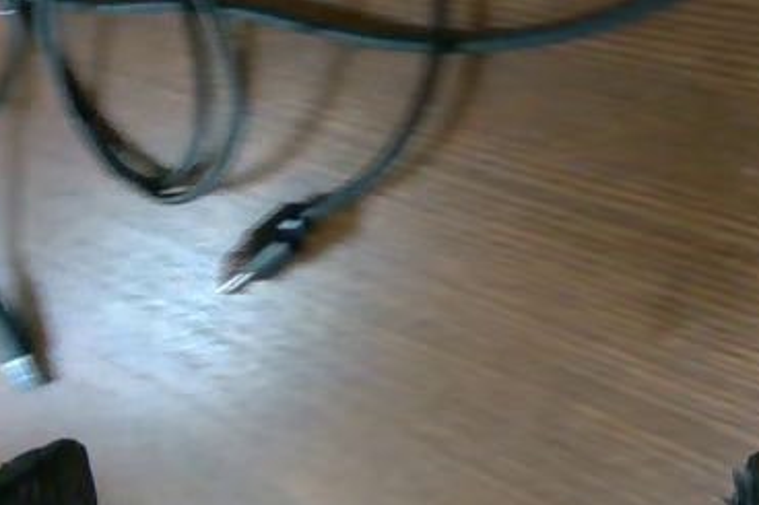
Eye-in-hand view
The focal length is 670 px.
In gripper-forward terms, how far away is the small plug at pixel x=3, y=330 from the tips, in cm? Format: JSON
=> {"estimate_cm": 13}
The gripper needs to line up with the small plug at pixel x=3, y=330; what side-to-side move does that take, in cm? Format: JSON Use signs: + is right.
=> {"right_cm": -15}
